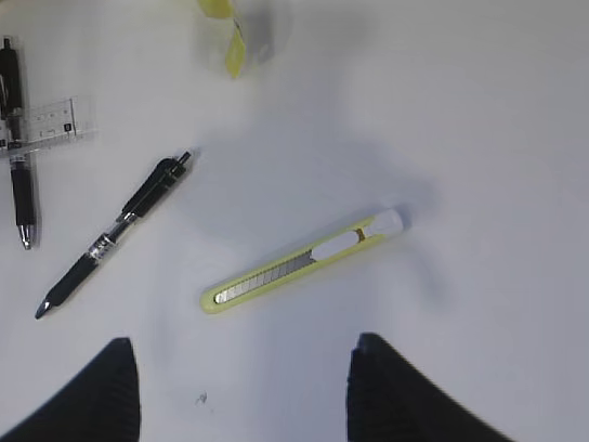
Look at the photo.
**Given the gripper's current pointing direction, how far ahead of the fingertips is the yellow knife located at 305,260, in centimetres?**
About 17.2 centimetres.

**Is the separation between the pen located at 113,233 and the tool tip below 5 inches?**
No.

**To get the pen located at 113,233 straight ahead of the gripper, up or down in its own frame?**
Down.

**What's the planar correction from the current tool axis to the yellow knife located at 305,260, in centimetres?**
4.1 centimetres to the right, 6.4 centimetres down.

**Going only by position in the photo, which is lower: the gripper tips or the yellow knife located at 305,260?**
The gripper tips.

